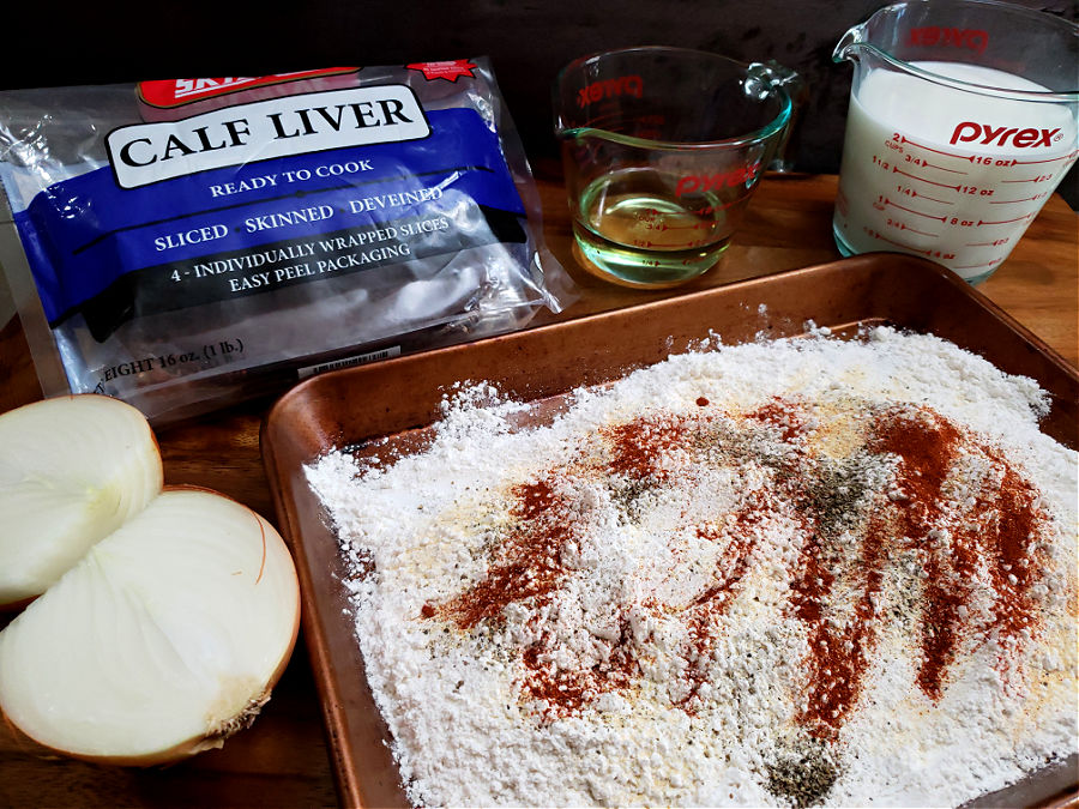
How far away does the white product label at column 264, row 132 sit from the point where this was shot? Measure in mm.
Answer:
about 483 millimeters
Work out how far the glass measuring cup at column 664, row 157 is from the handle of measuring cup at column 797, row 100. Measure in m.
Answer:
about 0.064 meters
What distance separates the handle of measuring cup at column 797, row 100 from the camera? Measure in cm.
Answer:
about 51.3 centimeters
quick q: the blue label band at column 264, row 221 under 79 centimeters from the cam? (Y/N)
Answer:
Y
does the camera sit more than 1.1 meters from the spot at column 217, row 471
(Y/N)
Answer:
N
